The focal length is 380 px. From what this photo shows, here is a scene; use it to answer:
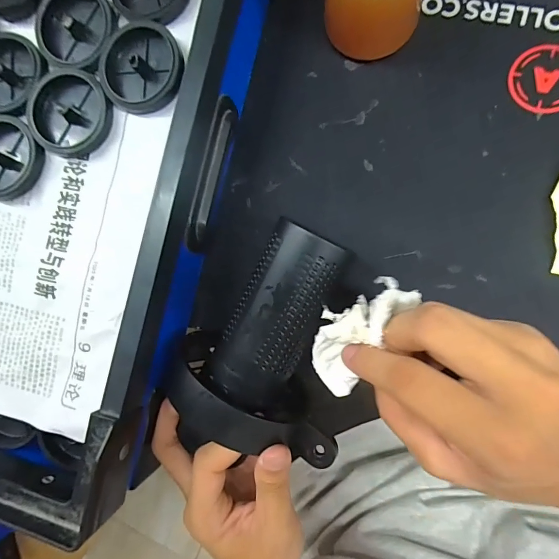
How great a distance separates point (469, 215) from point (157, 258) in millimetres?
207

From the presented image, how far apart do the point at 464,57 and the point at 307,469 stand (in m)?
0.399

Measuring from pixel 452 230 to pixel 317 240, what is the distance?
4.36 inches

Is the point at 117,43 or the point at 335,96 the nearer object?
the point at 117,43

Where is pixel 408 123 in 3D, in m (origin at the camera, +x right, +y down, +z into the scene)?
(0.093, -0.112, 0.271)

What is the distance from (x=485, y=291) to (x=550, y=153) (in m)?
0.100

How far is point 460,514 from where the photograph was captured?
1.079 feet

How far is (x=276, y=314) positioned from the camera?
221 mm

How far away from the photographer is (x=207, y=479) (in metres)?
0.223

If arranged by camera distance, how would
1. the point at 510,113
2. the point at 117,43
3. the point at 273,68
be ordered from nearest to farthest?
1. the point at 117,43
2. the point at 510,113
3. the point at 273,68

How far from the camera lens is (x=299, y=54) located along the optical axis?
0.950 ft

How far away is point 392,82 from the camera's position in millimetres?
275

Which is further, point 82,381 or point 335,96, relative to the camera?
point 335,96

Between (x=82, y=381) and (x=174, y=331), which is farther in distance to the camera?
(x=174, y=331)

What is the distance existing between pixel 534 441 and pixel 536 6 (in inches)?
11.43

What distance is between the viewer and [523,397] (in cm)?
13.7

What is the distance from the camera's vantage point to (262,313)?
0.223 metres

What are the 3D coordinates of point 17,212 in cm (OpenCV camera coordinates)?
(-17.5, -4.5, 25.3)

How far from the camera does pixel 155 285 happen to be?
0.215 metres

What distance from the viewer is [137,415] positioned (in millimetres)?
234

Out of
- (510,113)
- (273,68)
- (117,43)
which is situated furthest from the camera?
(273,68)

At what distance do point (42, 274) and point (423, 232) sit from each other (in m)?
0.256

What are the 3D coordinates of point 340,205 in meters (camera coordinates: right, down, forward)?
(0.044, -0.053, 0.271)
